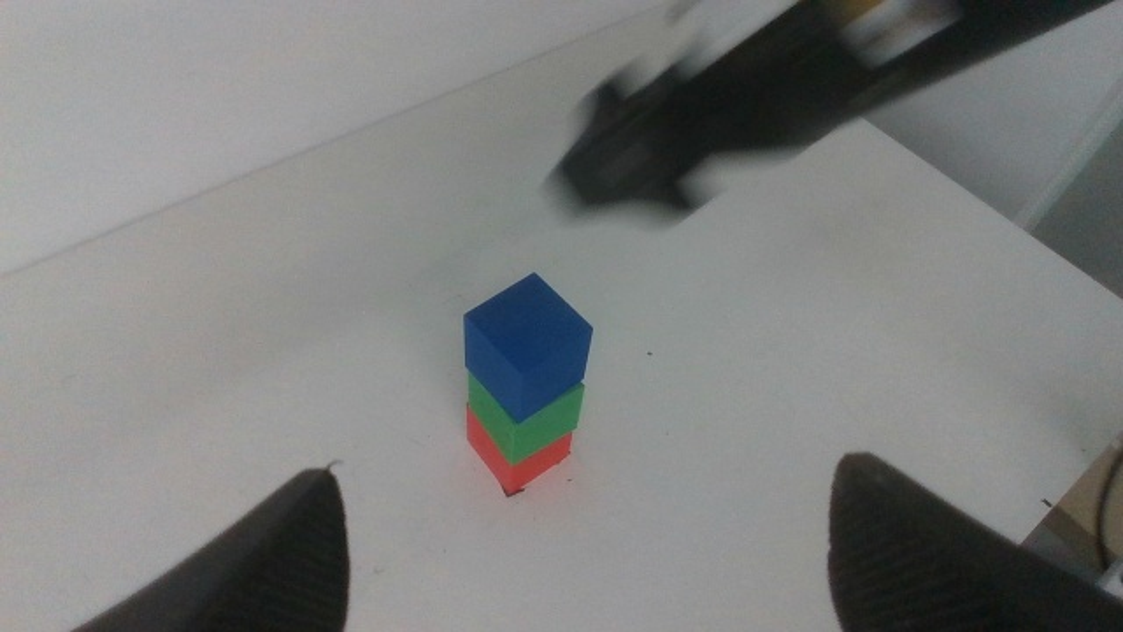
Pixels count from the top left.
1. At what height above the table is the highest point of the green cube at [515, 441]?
8.9 cm
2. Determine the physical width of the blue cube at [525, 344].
6.8 cm
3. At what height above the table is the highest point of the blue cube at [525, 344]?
14.9 cm
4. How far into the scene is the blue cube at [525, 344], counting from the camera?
41.9 cm
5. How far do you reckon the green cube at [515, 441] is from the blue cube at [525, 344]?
7.3 cm
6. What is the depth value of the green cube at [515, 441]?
46.3 cm
